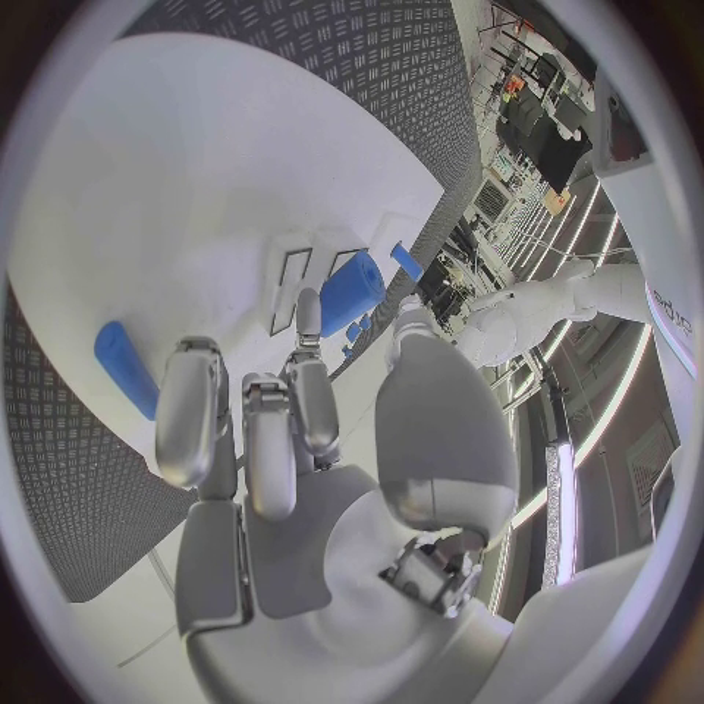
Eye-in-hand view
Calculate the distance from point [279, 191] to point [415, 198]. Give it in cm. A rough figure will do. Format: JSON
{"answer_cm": 17}
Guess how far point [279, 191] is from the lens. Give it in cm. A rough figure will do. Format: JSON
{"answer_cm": 8}
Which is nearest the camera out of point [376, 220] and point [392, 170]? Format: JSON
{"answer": "point [392, 170]"}
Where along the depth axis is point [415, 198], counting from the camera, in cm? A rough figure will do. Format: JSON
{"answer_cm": 18}
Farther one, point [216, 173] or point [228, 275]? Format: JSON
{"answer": "point [228, 275]"}
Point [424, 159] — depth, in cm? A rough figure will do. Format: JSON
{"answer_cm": 14}
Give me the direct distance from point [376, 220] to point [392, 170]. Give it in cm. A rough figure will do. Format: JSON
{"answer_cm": 4}
